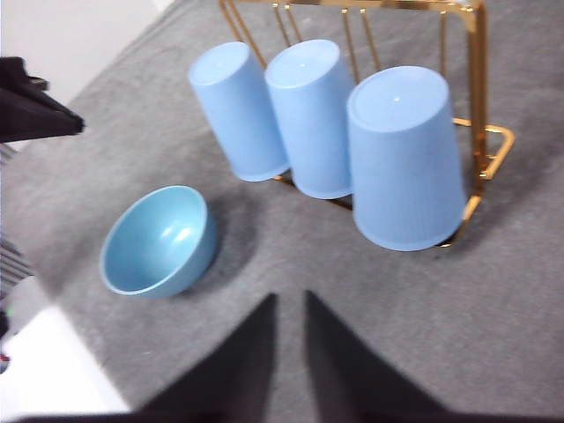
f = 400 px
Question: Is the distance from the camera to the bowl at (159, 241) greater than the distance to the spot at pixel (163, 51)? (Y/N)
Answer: N.

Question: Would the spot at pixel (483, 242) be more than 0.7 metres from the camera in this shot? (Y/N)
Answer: N.

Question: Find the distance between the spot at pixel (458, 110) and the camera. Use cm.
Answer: Estimated at 38.8 centimetres.

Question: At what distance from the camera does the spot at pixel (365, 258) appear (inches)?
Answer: The spot at pixel (365, 258) sits about 13.6 inches away.

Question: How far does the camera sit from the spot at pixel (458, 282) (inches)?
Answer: I'd say 11.9 inches.

